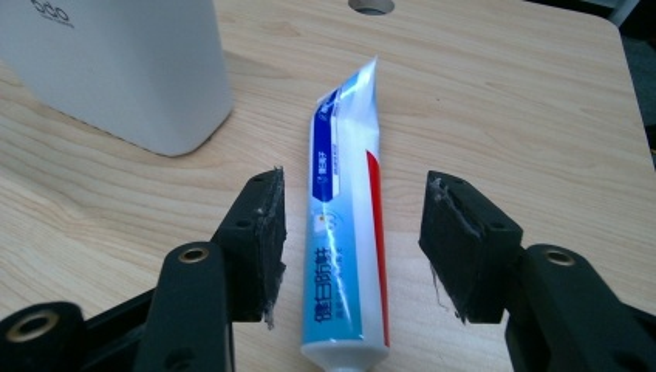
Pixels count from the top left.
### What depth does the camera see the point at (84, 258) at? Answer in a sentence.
The z-distance from the camera to the point at (84, 258) is 180 mm.

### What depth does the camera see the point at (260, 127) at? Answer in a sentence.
The z-distance from the camera to the point at (260, 127) is 241 mm.

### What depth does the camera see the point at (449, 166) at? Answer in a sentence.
The z-distance from the camera to the point at (449, 166) is 228 mm.

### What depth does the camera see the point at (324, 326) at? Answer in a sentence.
The z-distance from the camera to the point at (324, 326) is 132 mm.

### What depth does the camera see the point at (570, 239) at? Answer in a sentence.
The z-distance from the camera to the point at (570, 239) is 200 mm.

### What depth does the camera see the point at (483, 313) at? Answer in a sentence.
The z-distance from the camera to the point at (483, 313) is 77 mm.

